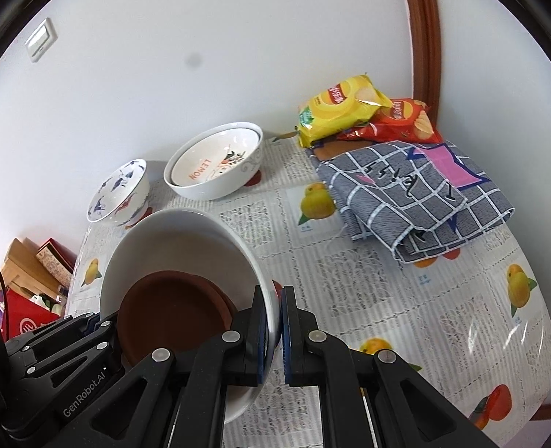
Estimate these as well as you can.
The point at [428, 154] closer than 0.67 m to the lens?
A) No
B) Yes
B) Yes
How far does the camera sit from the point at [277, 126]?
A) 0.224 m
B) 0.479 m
B) 0.479 m
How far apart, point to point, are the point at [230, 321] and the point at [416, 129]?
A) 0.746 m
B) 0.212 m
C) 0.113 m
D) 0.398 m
D) 0.398 m
